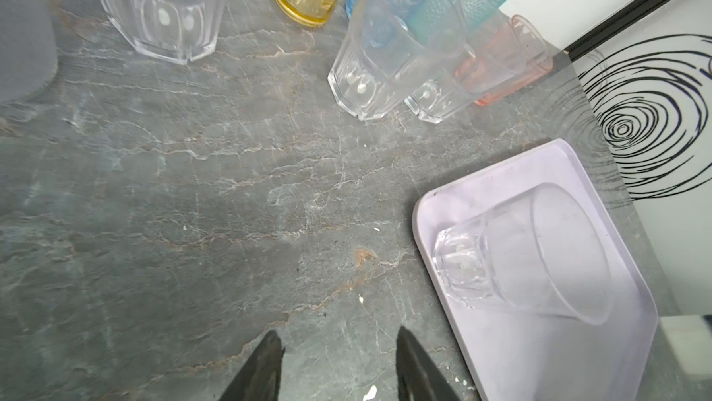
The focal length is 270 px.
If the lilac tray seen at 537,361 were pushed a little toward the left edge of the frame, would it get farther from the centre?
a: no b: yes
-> a
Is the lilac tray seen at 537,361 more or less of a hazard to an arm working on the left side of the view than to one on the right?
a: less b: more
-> a
